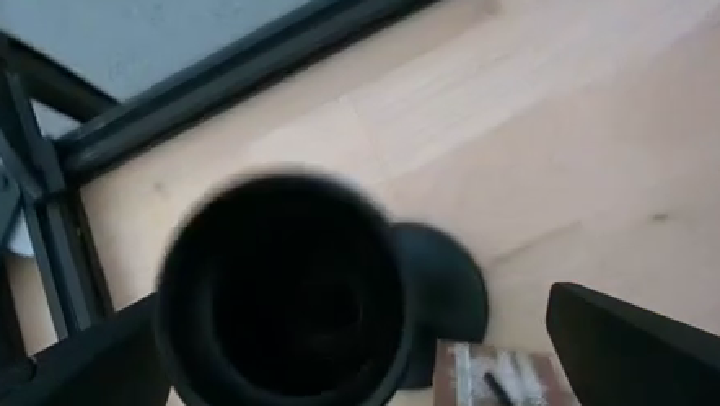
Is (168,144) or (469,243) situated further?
(168,144)

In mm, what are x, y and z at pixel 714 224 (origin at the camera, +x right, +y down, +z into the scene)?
(131, 8, 208)

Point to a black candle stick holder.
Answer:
[284,310]

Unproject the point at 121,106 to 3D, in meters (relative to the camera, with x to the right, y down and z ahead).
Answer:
(-0.114, -0.046, 0.242)

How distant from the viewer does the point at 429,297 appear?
21.4 centimetres

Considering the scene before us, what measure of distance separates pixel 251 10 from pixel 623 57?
3.694ft

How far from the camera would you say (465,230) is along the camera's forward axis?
22.2cm

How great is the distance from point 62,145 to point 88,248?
51 mm

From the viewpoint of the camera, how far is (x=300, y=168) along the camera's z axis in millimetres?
238

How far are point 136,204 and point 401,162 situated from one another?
12.9 centimetres

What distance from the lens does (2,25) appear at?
134.0cm

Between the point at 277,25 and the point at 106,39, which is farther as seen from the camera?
the point at 106,39

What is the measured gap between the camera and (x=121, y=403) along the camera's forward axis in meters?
0.077

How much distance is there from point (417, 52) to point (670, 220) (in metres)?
0.121

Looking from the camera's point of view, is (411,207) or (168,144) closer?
(411,207)

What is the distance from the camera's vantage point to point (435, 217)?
22.5cm

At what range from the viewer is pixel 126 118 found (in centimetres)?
24.2

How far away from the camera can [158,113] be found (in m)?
0.241
